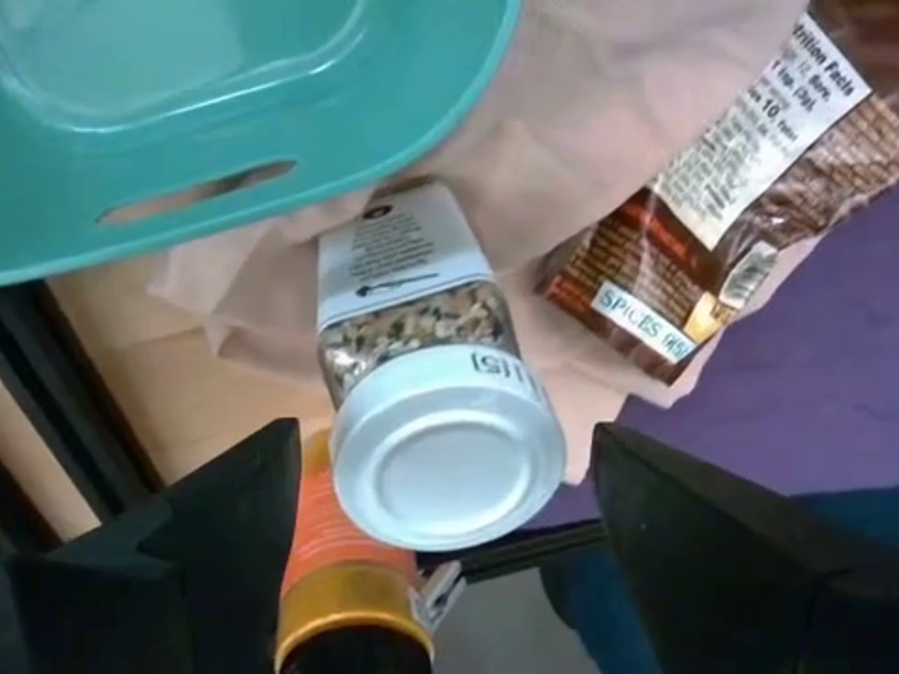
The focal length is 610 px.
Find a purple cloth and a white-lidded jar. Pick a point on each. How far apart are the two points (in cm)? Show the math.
Purple cloth: pixel (826, 409), depth ~ 25.2 cm
White-lidded jar: pixel (448, 446), depth ~ 10.9 cm
Offset across the image ~ 17.6 cm
Depth offset = 25.2 - 10.9 = 14.3 cm
Distance = sqrt(offset across the image**2 + depth offset**2) = sqrt(17.6**2 + 14.3**2) = 22.7 cm
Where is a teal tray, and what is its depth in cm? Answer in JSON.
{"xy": [60, 133], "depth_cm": 17.1}
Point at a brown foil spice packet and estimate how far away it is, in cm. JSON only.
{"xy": [851, 111], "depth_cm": 17.5}
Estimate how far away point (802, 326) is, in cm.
23.7
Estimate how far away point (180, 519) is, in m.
0.068
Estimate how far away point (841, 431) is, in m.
0.253
